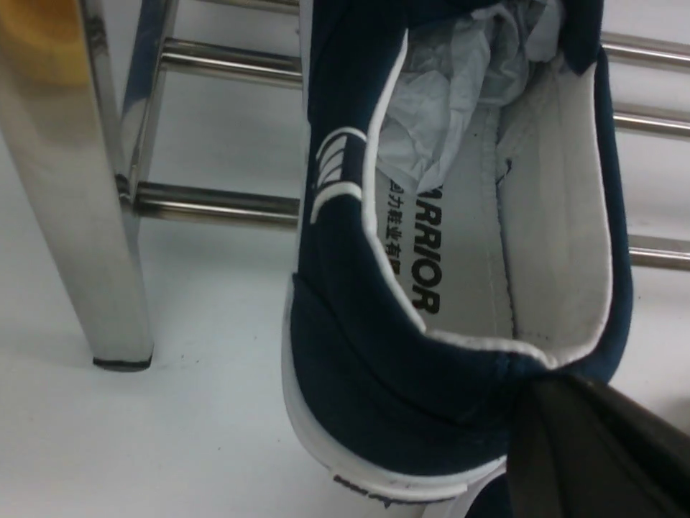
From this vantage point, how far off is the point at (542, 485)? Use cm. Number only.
9.8
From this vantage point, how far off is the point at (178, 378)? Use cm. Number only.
25.4
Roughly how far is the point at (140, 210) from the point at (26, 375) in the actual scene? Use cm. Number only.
9.3
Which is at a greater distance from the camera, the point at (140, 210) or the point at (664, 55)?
point at (664, 55)
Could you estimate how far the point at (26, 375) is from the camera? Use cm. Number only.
24.3
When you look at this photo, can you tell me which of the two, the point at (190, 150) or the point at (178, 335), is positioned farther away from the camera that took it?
point at (190, 150)
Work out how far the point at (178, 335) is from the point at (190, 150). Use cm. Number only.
9.3
